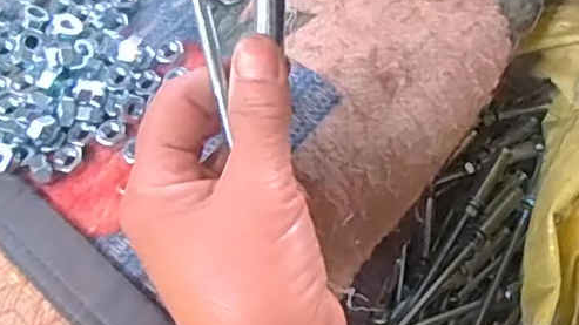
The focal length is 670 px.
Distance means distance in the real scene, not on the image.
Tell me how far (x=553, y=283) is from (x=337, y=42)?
159mm

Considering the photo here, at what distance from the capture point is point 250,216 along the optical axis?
209 millimetres

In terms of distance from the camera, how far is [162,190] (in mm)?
224

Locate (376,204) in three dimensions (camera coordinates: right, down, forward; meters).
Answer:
(0.043, 0.021, 0.327)

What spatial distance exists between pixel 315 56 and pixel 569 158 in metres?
0.151

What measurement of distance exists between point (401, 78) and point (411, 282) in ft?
0.521

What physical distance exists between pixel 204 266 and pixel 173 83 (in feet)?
0.224

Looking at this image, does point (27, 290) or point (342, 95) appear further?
point (342, 95)

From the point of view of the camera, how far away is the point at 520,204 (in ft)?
1.419

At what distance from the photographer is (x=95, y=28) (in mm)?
336

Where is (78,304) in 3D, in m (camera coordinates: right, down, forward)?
(-0.087, 0.058, 0.278)

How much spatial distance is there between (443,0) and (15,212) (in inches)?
9.02

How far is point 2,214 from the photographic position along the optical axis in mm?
304

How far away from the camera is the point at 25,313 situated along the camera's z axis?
0.913 ft

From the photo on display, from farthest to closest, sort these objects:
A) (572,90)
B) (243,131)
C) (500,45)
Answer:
1. (572,90)
2. (500,45)
3. (243,131)

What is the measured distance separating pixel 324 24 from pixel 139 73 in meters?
0.095

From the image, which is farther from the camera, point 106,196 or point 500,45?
point 500,45

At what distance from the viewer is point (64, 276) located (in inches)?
11.17

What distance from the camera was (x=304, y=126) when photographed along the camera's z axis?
1.014ft

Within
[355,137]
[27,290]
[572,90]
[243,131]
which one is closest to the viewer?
[243,131]

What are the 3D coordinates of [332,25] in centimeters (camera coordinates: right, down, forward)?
(2.2, -6.9, 33.1)

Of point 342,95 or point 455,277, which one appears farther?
point 455,277

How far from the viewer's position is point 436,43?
0.330m
